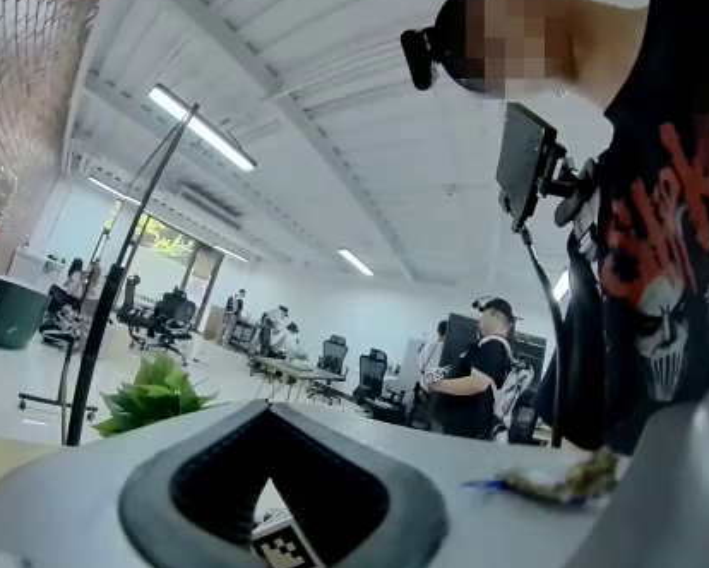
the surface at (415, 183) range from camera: 274.1 cm
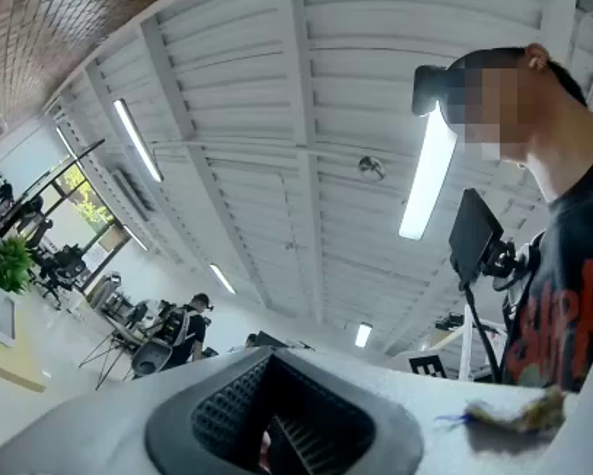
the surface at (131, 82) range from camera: 208.8 cm
